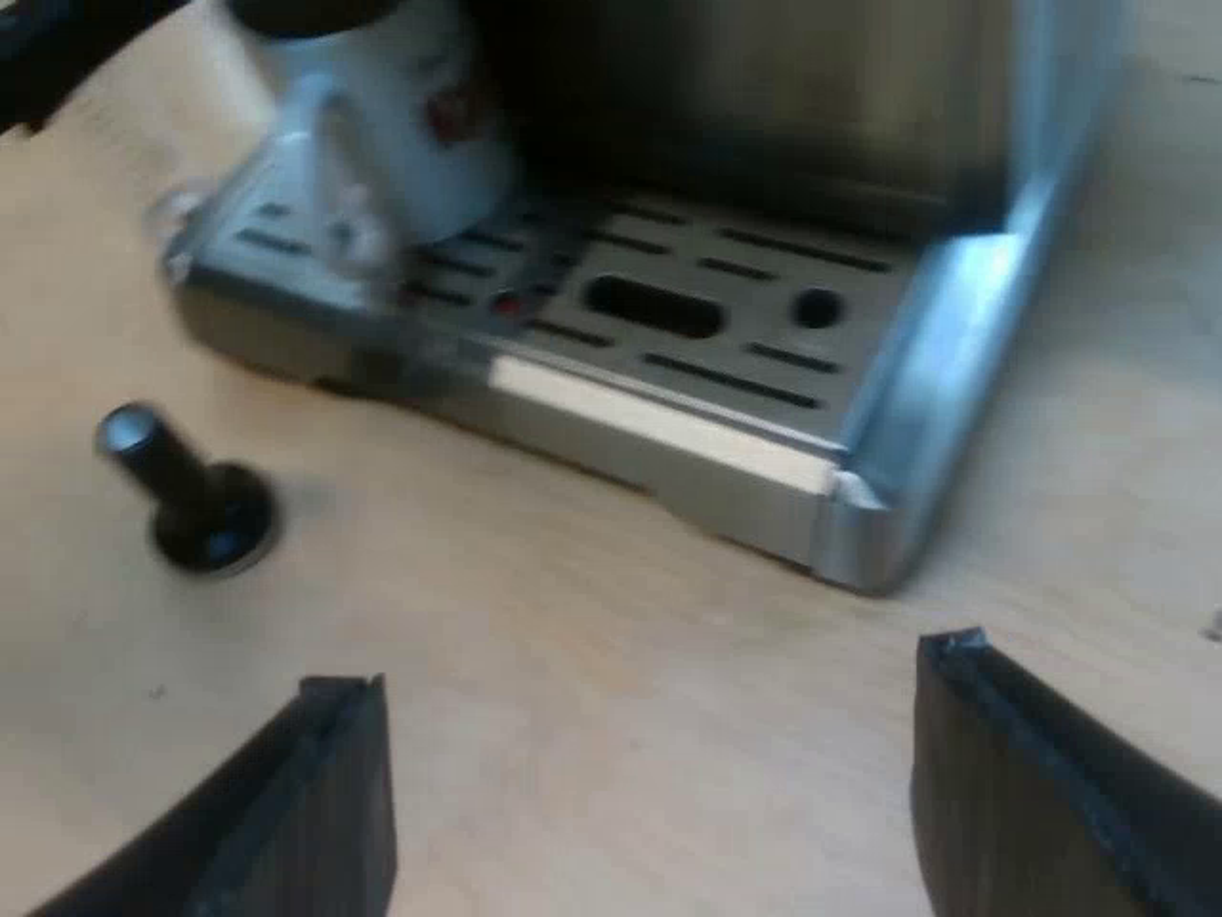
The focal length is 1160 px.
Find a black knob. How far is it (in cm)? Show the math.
Pixel: (218, 516)
Edge pixels: (96, 444), (265, 551)
Apparent size = √((265 − 96)² + (551 − 444)²) = 200 px
True size ≈ 7.4 cm
Depth = focal length × true size ÷ apparent size = 1160 × 7.4 ÷ 200 = 42.9 cm
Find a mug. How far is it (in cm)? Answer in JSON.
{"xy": [392, 138], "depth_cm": 41.6}
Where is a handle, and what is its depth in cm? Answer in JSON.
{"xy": [354, 237], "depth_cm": 41.2}
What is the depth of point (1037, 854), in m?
0.090
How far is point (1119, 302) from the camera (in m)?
0.454
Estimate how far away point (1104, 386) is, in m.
0.434
